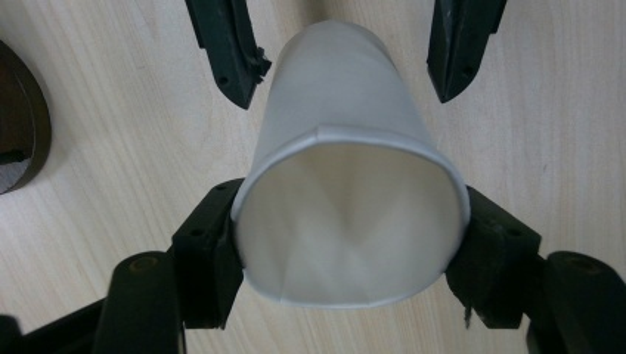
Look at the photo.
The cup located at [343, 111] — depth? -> About 0.06 metres from the camera.
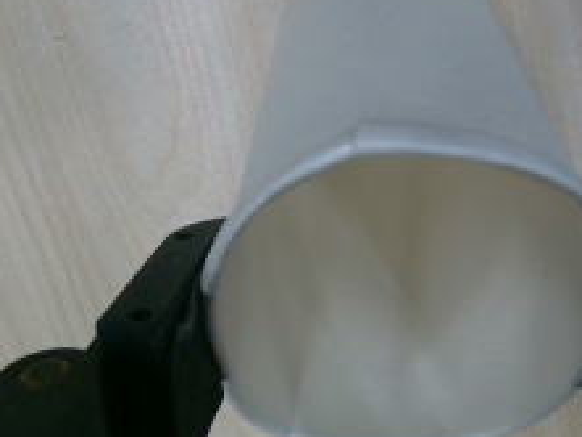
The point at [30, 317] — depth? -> About 0.23 metres from the camera.
